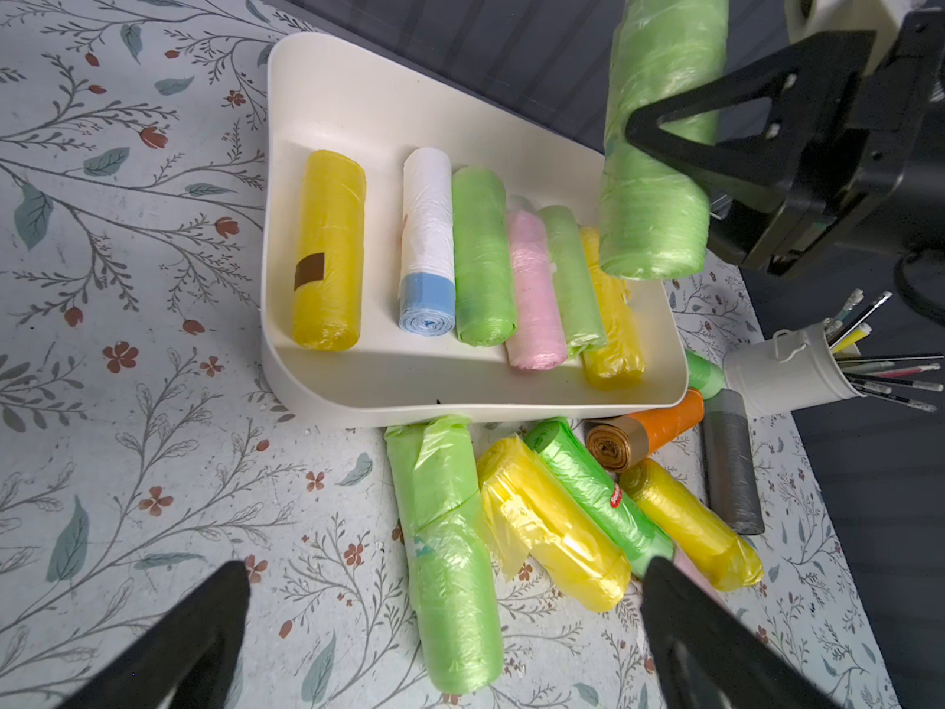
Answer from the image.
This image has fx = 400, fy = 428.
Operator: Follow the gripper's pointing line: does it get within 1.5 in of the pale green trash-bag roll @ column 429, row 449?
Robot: no
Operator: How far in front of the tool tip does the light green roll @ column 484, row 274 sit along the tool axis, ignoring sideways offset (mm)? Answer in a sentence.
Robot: The light green roll @ column 484, row 274 lies ahead of the gripper tips, along the gripper axis, by 243 mm.
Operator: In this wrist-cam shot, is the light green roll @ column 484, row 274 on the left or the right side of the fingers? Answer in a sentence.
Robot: With the gripper as reference, the light green roll @ column 484, row 274 sits to the right.
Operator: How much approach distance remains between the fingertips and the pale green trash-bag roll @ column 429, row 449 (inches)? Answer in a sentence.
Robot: In the gripper's forward direction, the gap from the tips to the pale green trash-bag roll @ column 429, row 449 measures 5.6 in.
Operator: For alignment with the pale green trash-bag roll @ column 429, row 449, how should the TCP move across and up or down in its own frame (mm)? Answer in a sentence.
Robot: It's 8 mm to the left and 80 mm down in the gripper's frame.
